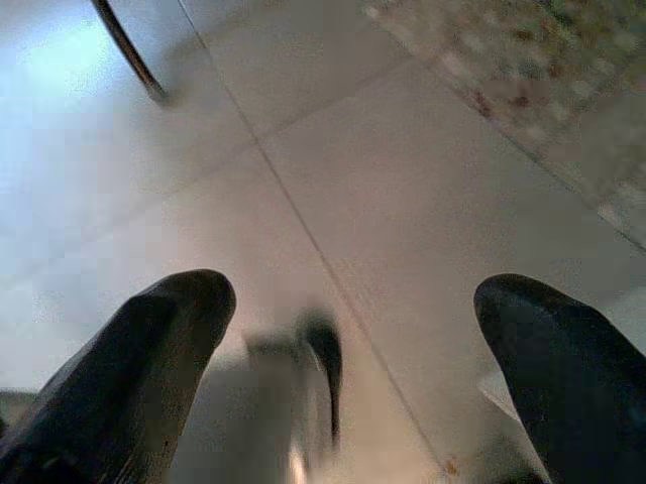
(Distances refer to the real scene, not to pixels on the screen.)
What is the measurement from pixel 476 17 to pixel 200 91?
0.473 meters

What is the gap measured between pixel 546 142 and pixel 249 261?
510 millimetres

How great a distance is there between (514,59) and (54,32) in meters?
0.782

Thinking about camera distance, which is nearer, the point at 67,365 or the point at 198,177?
the point at 67,365

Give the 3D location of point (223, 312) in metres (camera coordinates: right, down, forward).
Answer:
(-0.025, 0.018, 0.101)

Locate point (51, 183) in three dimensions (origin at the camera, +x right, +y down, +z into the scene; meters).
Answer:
(-0.459, -0.098, 0.675)

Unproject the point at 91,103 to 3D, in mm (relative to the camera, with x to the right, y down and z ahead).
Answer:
(-397, -234, 681)

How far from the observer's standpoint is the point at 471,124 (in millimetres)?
653

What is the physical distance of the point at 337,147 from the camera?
652mm

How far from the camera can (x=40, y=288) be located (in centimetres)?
66.2

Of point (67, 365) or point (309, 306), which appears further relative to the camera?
point (309, 306)

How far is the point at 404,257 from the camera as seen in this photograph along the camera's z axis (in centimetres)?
63.4

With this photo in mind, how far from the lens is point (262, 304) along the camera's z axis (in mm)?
637

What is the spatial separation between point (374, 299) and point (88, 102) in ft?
1.911

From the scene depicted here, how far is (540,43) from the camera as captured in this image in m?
0.657

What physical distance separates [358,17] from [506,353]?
704 millimetres

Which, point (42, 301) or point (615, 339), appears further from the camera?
point (42, 301)

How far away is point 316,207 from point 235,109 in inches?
8.32

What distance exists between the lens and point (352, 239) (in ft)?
2.096

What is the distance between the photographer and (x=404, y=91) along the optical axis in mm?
660

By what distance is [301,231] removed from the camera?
64.4 centimetres
